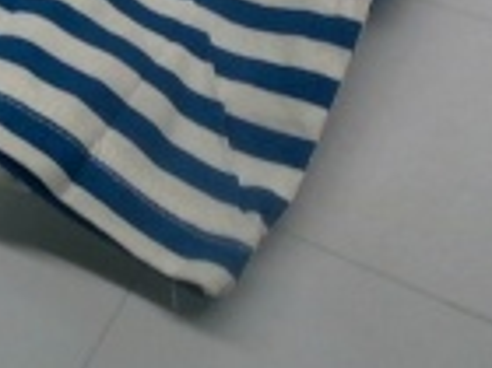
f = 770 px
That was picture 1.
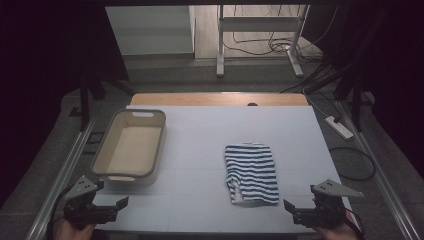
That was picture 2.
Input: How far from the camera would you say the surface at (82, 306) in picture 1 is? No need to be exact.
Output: 8 in.
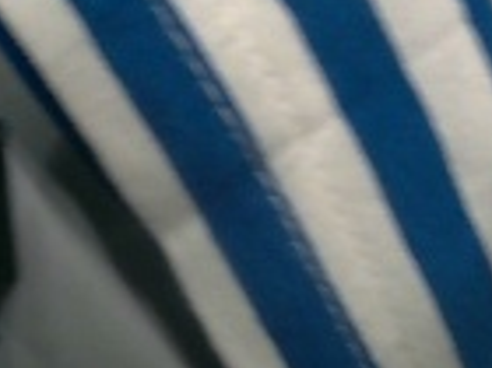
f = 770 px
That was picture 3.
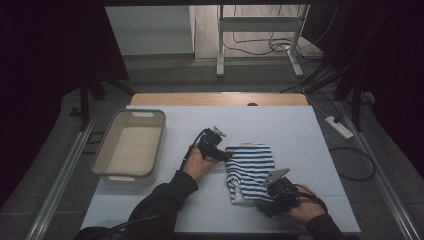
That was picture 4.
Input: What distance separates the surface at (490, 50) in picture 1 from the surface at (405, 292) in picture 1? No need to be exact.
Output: 3 in.
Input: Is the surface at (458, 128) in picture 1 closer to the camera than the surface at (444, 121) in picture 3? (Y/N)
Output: N.
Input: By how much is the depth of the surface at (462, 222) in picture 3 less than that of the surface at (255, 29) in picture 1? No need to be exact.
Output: 5 in.
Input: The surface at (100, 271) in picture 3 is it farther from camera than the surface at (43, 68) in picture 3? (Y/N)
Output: Y.
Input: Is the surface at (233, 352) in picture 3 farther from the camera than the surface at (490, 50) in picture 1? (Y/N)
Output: N.
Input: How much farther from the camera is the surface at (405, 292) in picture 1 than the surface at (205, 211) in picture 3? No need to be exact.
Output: 5 in.
